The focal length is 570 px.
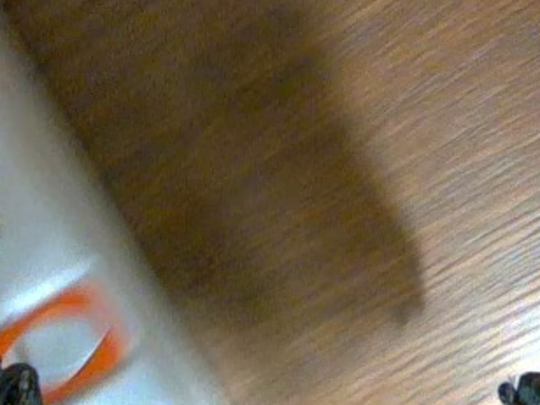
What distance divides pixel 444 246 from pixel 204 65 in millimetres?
61

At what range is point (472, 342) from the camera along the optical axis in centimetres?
12.0

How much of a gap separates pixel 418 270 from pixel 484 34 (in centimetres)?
4.9

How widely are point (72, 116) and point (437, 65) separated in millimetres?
74

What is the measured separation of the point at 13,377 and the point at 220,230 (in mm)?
48

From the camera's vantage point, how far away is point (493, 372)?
0.398ft

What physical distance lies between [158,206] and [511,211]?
0.072m

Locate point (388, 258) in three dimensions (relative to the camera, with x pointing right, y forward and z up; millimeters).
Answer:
(25, 119, -12)

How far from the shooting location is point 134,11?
4.45 inches

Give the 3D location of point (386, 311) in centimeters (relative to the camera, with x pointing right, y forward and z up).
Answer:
(2.5, 12.1, -2.3)

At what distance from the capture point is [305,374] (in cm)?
12.5

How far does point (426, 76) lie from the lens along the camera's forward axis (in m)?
0.111

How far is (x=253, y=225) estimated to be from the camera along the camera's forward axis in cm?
11.9

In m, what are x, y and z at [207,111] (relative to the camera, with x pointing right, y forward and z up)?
(-0.013, 0.116, 0.019)

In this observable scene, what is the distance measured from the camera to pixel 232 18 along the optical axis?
112mm

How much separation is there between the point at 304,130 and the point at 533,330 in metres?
0.064

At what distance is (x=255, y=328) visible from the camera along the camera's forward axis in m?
0.124

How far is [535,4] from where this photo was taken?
10.7 centimetres
